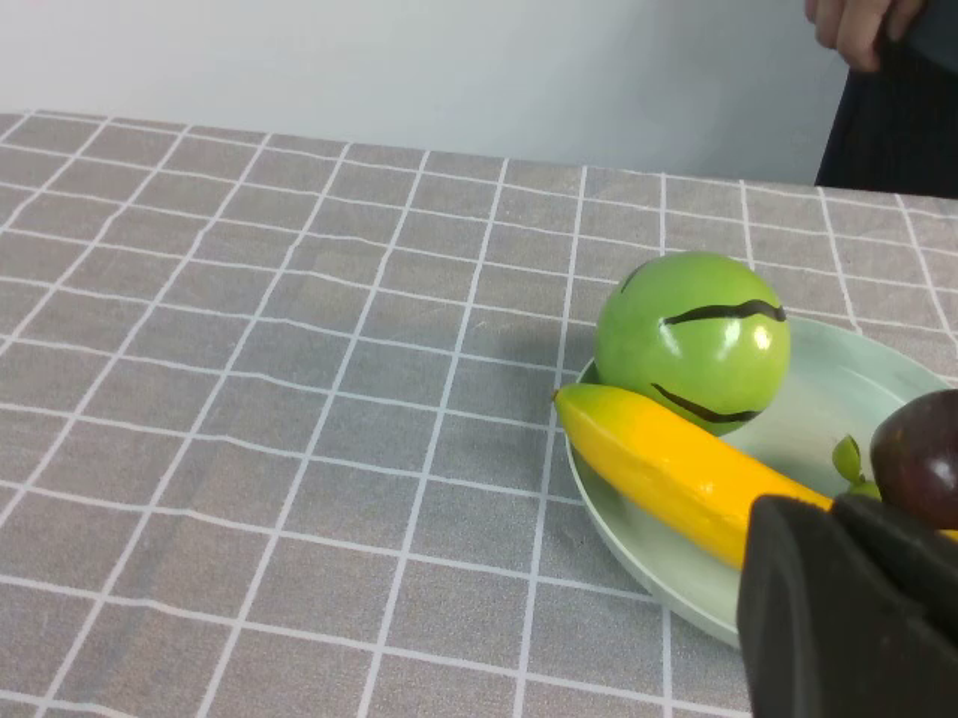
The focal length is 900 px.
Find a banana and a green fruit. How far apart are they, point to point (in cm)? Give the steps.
Banana: at (663, 462), depth: about 33.2 cm
Green fruit: at (693, 335), depth: about 35.8 cm
Gap in the image plane: about 5.1 cm
Depth gap = 35.8 - 33.2 = 2.6 cm
Straight-line distance = sqrt(gap in the image plane^2 + depth gap^2) = sqrt(5.1^2 + 2.6^2) = 5.7 cm
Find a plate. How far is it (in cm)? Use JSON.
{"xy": [846, 380], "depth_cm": 43.2}
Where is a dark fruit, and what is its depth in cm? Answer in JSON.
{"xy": [916, 442], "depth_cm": 34.1}
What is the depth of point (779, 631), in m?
0.08
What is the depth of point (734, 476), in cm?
32.9
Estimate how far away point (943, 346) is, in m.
0.47
